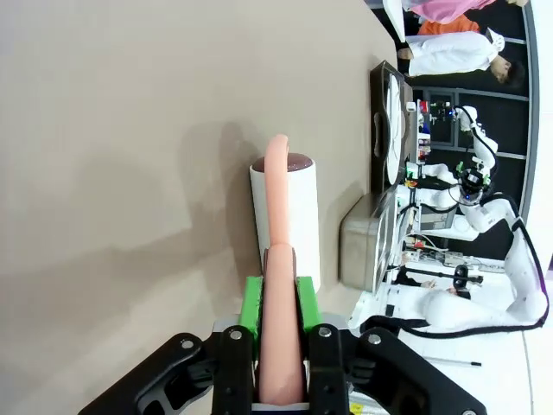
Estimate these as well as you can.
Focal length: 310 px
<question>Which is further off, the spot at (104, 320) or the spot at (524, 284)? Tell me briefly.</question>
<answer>I think the spot at (524, 284).</answer>
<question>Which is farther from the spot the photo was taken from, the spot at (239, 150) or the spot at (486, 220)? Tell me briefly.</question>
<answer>The spot at (486, 220), it's more distant.</answer>
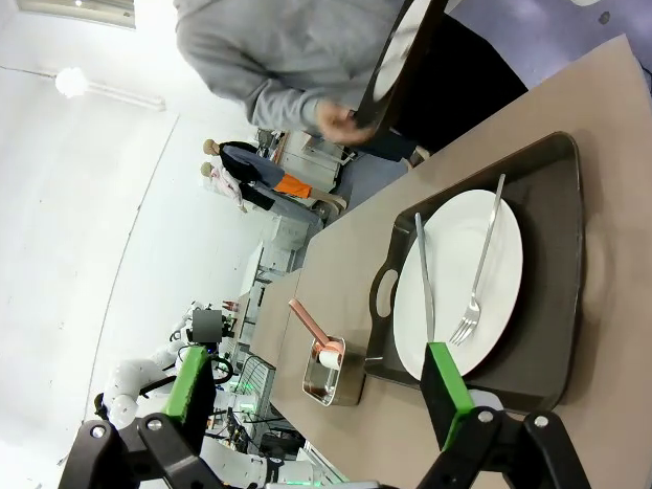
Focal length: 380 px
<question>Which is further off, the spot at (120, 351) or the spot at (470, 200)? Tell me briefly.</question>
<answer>I think the spot at (120, 351).</answer>
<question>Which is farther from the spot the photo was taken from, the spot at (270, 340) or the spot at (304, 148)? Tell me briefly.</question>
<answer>The spot at (304, 148), it's more distant.</answer>
